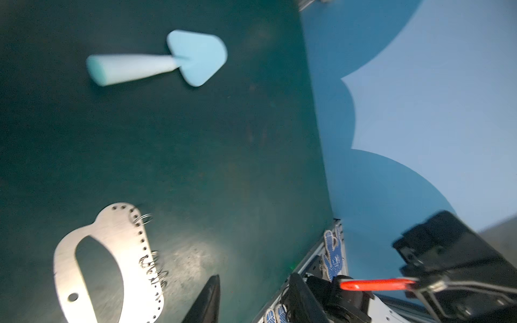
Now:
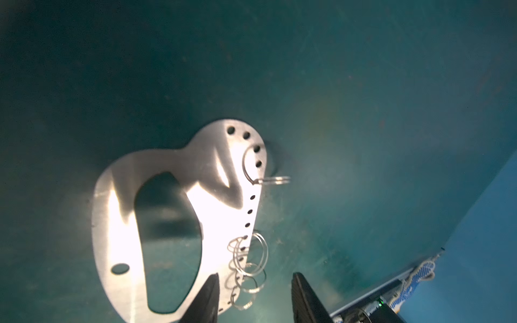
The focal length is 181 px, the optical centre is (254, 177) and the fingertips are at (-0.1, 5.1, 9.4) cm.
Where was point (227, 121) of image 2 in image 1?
[111, 205]
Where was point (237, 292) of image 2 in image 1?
[162, 298]
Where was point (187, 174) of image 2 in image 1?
[99, 233]
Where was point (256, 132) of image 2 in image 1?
[129, 203]
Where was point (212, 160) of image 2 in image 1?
[110, 223]
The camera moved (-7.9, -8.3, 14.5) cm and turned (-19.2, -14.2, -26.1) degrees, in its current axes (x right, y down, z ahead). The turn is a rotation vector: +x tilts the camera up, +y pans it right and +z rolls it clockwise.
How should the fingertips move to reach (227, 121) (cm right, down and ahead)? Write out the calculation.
Same point in image 1: (111, 205)
Lens distortion: small
With the camera's turn undone = (111, 205) rotated by (19.2, 14.2, 26.1) degrees = (181, 95)
Shift in x = 181 − 227 = -46 px
Pixels from centre = 181 − 254 = -73 px
Depth = (focal length × move right − pixels from centre × move ahead) ÷ shift = (181 × (-7.9) − (-73) × 14.5) ÷ (-46) = (-1429.9 − (-1058.5)) ÷ (-46) = -371.4 ÷ (-46) = 8.1 cm
Right of the camera ≈ -1.2 cm
Down from the camera ≈ -2.3 cm
From the fingertips = (right, down, depth) − fingertips = (-1.2, -2.3, 8.1) − (-0.1, 5.1, 9.4) = (-1.1, -7.4, -1.3) cm
Would the fingertips close on that exact spot? no
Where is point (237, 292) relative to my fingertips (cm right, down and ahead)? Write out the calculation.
Same point in image 1: (162, 298)
Lens distortion: small
With the camera's turn undone = (162, 298) rotated by (19.2, 14.2, 26.1) degrees = (197, 187)
Shift in y = 187 − 292 = -105 px
Pixels from centre = 187 − 177 = 10 px
Depth = (focal length × move down − pixels from centre × move ahead) ÷ shift = (181 × (-8.3) − 10 × 14.5) ÷ (-105) = (-1502.3 − 145) ÷ (-105) = -1647.3 ÷ (-105) = 15.7 cm
Right of the camera ≈ -1.4 cm
Down from the camera ≈ 9.3 cm
From the fingertips = (right, down, depth) − fingertips = (-1.4, 9.3, 15.7) − (-0.1, 5.1, 9.4) = (-1.3, 4.2, 6.3) cm
Would the fingertips close on that exact spot? no
